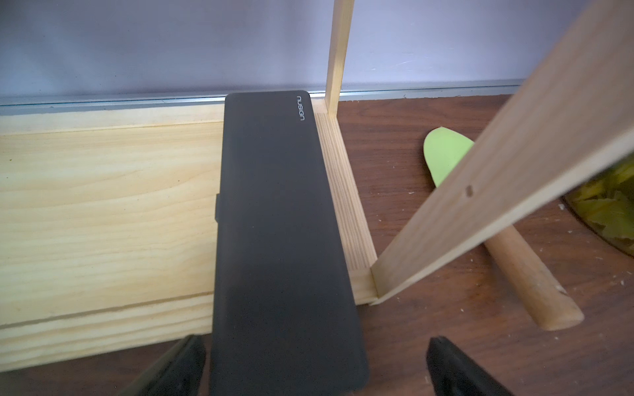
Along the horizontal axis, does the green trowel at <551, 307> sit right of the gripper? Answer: yep
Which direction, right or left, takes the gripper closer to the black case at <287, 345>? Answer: left
